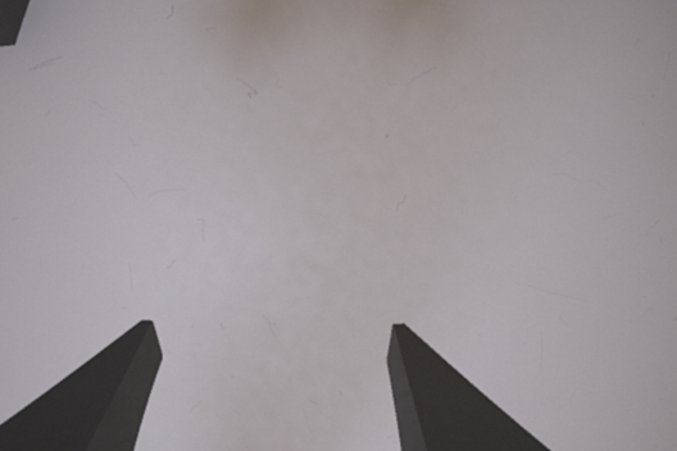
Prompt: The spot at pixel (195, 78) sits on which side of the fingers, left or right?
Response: Confirmed: left.

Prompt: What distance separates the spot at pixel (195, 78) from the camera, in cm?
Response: Around 18.3cm.

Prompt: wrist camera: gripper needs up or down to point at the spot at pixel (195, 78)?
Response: Direction: up.

